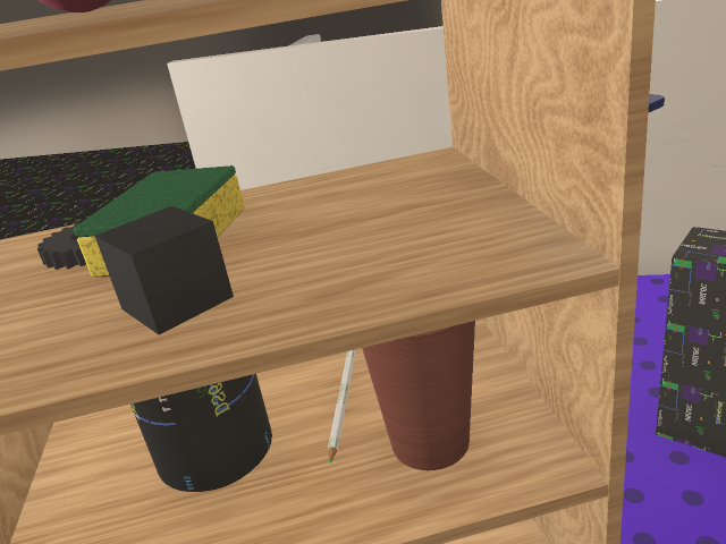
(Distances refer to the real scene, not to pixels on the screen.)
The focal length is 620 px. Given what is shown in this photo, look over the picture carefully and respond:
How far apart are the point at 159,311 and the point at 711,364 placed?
47.8 cm

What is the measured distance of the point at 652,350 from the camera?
741mm

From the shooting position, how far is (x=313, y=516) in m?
0.391

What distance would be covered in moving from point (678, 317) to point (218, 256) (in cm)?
42.2

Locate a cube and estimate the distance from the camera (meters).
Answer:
(166, 268), 0.313 meters

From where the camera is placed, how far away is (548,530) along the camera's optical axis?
0.511 meters

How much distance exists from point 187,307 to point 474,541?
349mm

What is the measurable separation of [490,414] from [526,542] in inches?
5.97

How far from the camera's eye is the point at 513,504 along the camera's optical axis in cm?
37.7

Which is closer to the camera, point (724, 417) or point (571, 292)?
point (571, 292)

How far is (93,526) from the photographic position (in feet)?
1.345

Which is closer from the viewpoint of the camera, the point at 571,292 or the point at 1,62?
the point at 1,62

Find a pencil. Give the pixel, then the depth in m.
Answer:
(340,406), 0.472 m

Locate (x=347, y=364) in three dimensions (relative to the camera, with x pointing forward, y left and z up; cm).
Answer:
(51.8, 1.3, -7.7)

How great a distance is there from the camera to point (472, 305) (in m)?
0.304

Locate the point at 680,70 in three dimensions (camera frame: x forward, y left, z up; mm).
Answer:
(760, -386, 245)

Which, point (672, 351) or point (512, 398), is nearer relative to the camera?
point (512, 398)

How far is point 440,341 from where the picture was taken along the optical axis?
0.354 m

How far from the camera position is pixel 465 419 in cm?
40.3
